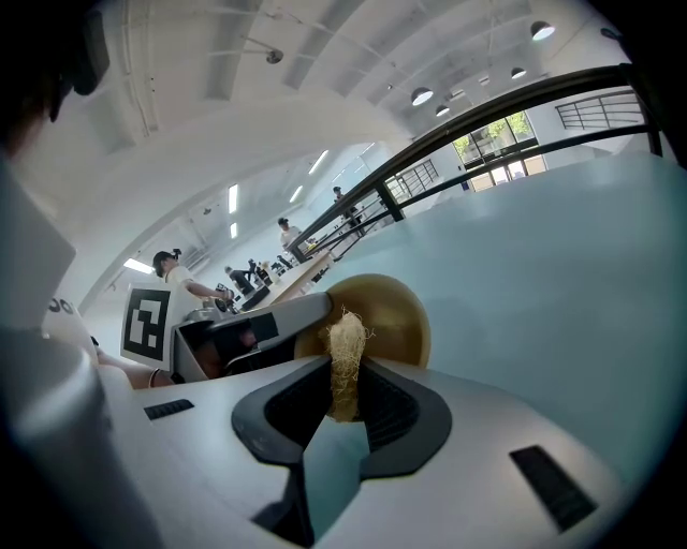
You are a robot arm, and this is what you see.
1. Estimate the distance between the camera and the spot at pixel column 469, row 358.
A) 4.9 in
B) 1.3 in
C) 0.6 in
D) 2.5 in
A
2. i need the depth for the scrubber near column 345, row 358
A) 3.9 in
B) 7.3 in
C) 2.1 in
A
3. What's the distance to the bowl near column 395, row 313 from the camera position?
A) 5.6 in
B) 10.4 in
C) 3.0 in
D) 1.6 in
A
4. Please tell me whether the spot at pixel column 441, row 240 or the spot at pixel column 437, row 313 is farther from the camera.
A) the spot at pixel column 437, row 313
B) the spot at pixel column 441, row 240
B
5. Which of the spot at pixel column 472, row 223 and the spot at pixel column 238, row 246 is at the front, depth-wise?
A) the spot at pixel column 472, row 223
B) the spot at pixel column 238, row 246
A
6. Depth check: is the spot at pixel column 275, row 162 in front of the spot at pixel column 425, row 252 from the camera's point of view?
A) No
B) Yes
A
